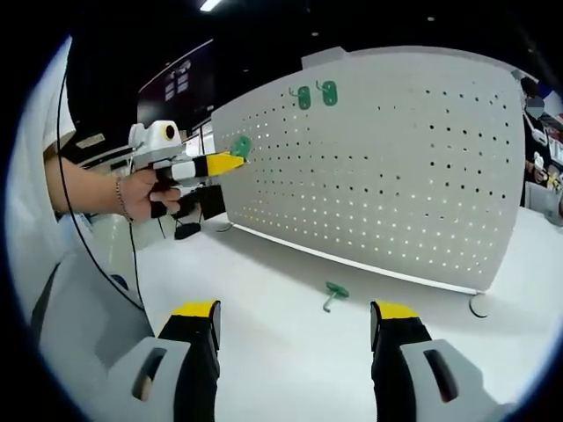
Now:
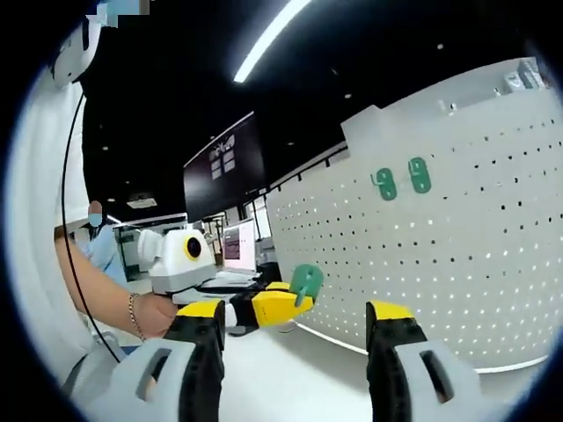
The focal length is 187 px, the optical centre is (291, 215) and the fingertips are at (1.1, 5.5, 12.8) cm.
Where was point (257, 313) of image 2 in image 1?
[208, 164]
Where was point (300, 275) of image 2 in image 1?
[237, 144]
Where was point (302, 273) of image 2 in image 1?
[238, 143]
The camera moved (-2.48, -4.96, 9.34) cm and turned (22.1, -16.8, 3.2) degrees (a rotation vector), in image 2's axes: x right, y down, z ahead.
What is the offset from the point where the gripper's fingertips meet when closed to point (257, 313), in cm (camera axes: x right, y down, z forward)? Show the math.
Match in image 1: (208, 164)
Lens distortion: too large to triangulate
Estimated depth ≈ 13.3 cm
Right of the camera ≈ -2.8 cm
Down from the camera ≈ 7.8 cm
Offset = (right, down, depth) − fingertips = (-2.8, 7.8, 13.3) − (1.1, 5.5, 12.8) = (-3.9, 2.3, 0.5) cm
Would closing now pinch that exact spot? no
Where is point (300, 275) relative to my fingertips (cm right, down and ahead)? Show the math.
Match in image 1: (237, 144)
Lens distortion: too large to triangulate
Estimated depth ≈ 15.0 cm
Right of the camera ≈ 0.7 cm
Down from the camera ≈ 5.0 cm
Offset = (right, down, depth) − fingertips = (0.7, 5.0, 15.0) − (1.1, 5.5, 12.8) = (-0.4, -0.5, 2.2) cm
Would closing now pinch that exact spot? no
